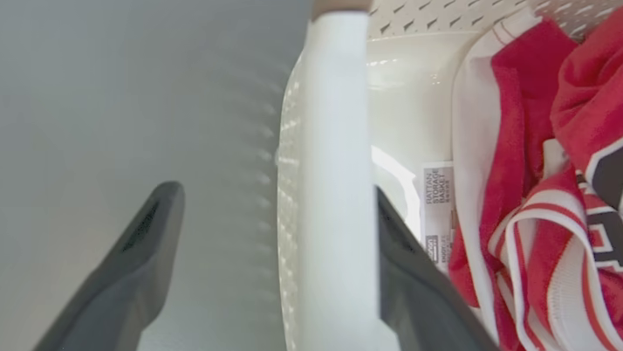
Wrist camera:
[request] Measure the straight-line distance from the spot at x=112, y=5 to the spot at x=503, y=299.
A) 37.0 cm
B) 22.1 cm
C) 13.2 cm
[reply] B
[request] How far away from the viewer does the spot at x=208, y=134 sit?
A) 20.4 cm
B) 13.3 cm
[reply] A
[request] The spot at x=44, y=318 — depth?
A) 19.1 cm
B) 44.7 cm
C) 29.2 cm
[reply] A
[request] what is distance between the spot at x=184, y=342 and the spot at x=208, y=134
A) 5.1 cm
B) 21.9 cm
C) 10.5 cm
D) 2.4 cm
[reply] C
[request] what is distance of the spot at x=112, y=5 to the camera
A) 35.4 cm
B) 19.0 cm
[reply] B
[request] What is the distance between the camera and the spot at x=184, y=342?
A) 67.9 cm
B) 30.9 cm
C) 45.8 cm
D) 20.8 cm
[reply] D
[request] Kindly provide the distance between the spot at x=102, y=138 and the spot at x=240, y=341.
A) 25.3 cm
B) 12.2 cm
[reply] B
